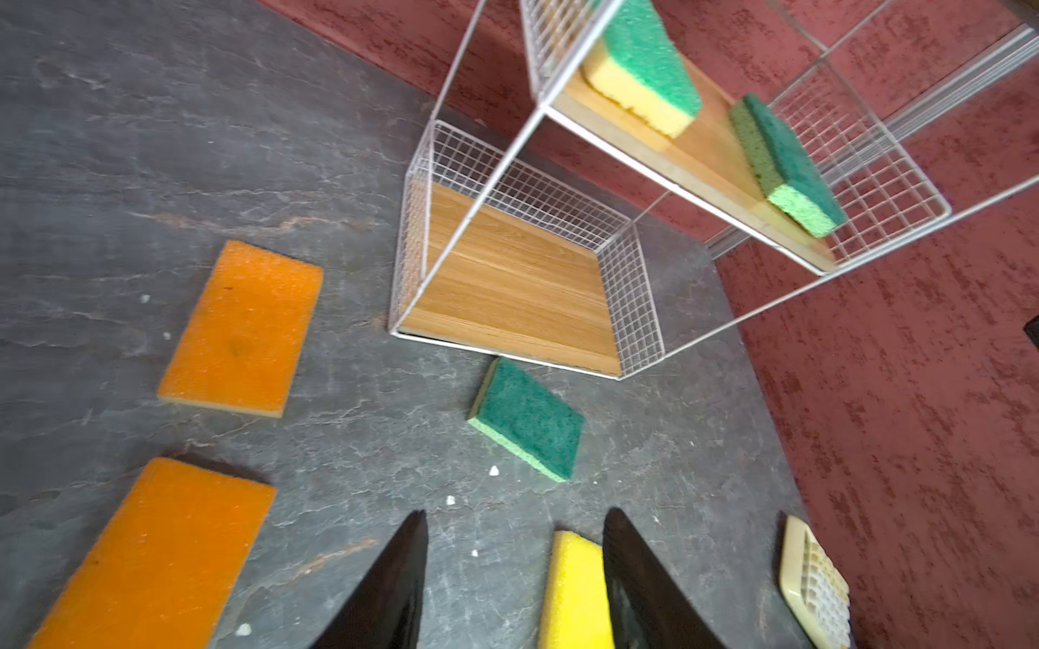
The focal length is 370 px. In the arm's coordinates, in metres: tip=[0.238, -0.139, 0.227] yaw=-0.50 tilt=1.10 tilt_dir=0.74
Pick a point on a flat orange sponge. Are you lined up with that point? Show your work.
Flat orange sponge: at (152, 556)
Spot straight below the gripper: (337, 550)
Error right in the picture ≈ -0.095 m
Error up in the picture ≈ -0.003 m
Picture right, in the arm's axes = (cos(yaw), sin(yaw)) = (cos(-0.50), sin(-0.50)) = (0.878, -0.479)
Picture up, in the arm's axes = (-sin(yaw), cos(yaw)) = (0.479, 0.878)
Move = error right * picture right + error up * picture up = -0.095 * (0.878, -0.479) + (-0.003) * (0.479, 0.878) = (-0.085, 0.043) m
Target = tip + move = (0.238, -0.139) + (-0.085, 0.043) = (0.153, -0.096) m
Distance to move = sqrt((-0.085)^2 + 0.043^2) = 0.095 m
Lined up (within 0.02 m)? 0.095 >= 0.02, so no
